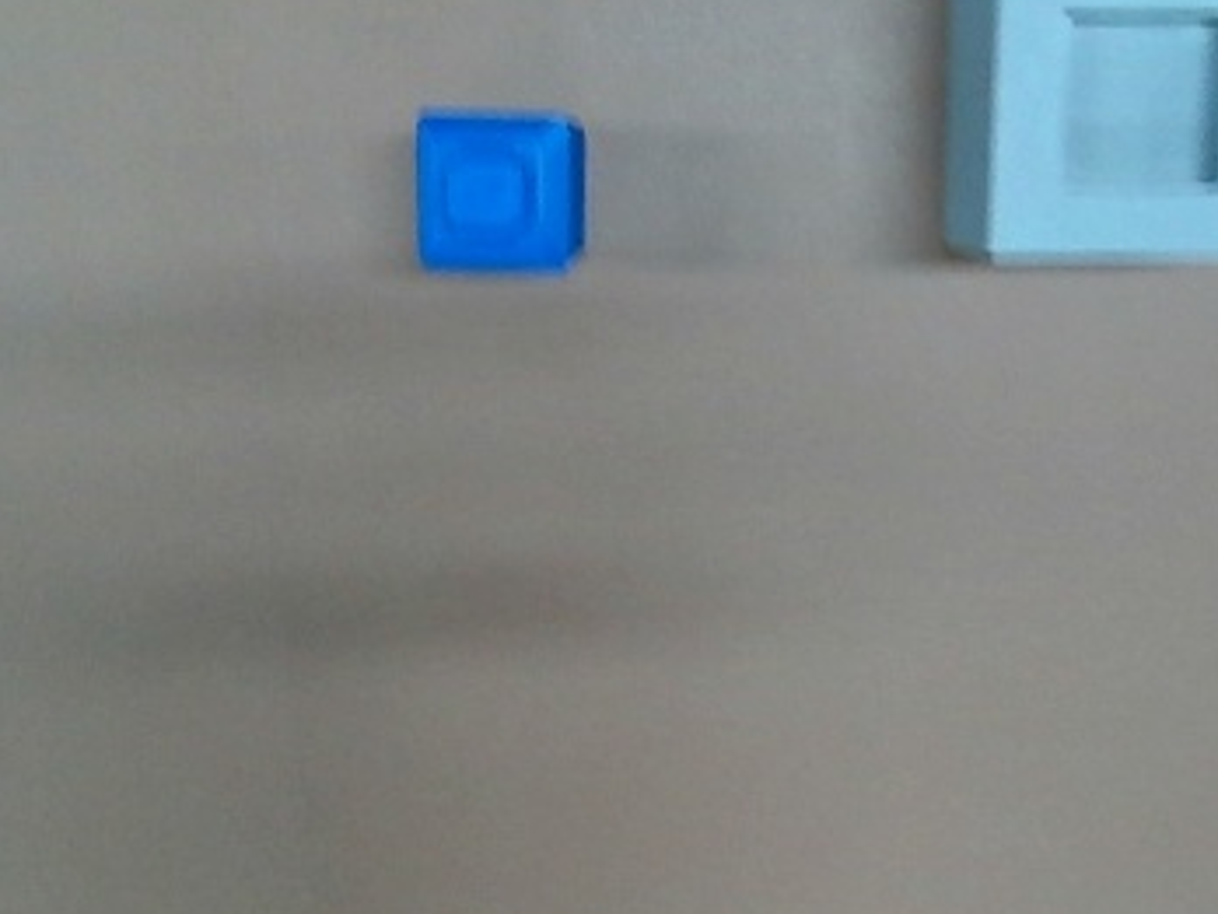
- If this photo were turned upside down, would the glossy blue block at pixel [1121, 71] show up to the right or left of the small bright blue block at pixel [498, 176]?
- left
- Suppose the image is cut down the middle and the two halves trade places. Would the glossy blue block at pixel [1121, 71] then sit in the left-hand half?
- yes
